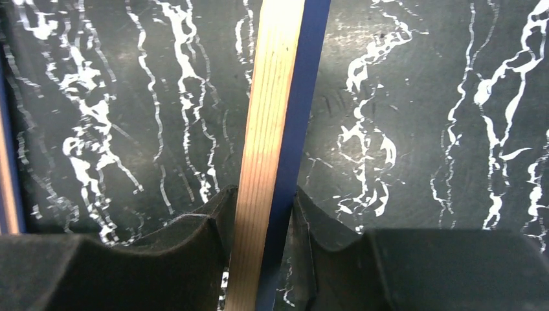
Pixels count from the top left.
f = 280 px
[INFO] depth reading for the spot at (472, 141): 24.6 centimeters
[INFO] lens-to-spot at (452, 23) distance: 22.0 centimeters
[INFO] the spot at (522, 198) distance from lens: 25.7 centimeters
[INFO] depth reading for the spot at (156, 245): 6.9 centimeters
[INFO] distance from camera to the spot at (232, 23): 23.6 centimeters
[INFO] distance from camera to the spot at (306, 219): 9.5 centimeters
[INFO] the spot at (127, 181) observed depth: 29.0 centimeters
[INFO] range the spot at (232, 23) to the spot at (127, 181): 18.8 centimeters
